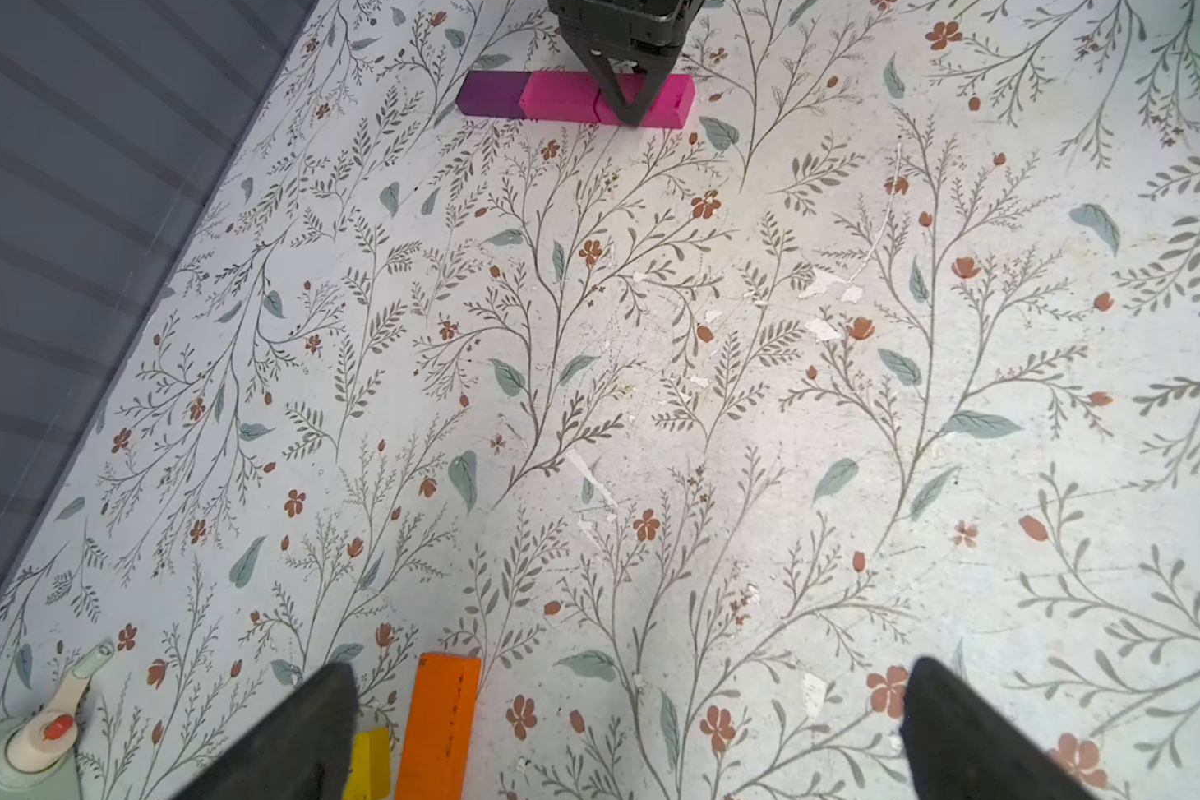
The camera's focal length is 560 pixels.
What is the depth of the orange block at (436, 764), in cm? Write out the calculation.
Actual size ≈ 3.1 cm
Opposite edges: (402, 758), (465, 769)
Size in the image = √((465 − 402)² + (769 − 758)²) = 64 px
Depth = focal length × actual size ÷ size in the image = 560 × 3.1 ÷ 64 = 27.1 cm
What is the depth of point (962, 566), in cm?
23.3
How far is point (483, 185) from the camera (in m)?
0.394
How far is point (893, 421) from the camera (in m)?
0.260
